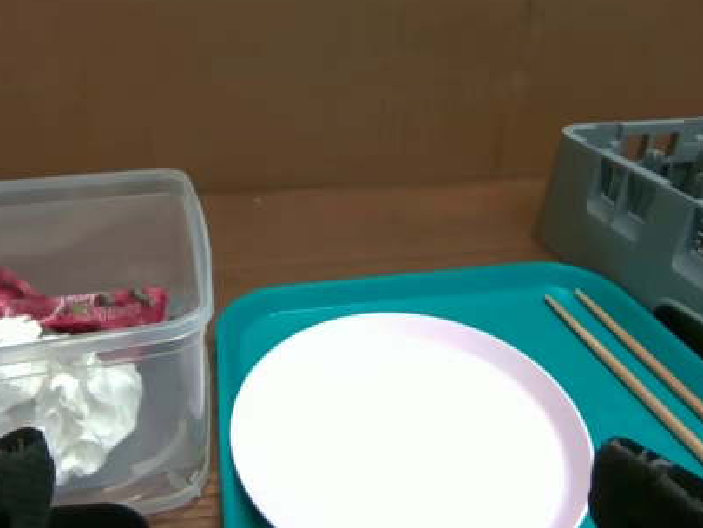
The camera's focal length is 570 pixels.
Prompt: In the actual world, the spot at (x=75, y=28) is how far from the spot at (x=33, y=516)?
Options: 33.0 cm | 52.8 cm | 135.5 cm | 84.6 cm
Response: 52.8 cm

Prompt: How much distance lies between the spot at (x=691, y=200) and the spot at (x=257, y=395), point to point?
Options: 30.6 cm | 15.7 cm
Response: 30.6 cm

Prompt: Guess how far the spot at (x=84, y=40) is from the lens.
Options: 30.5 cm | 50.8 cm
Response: 50.8 cm

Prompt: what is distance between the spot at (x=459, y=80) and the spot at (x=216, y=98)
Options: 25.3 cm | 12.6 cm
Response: 25.3 cm

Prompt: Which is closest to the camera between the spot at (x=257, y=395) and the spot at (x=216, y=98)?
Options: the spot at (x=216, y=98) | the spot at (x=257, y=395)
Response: the spot at (x=257, y=395)

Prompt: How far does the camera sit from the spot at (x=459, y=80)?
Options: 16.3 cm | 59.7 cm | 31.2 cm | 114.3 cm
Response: 59.7 cm

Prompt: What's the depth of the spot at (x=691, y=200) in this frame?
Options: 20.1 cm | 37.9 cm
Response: 37.9 cm

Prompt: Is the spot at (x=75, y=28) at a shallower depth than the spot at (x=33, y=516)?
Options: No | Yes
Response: No

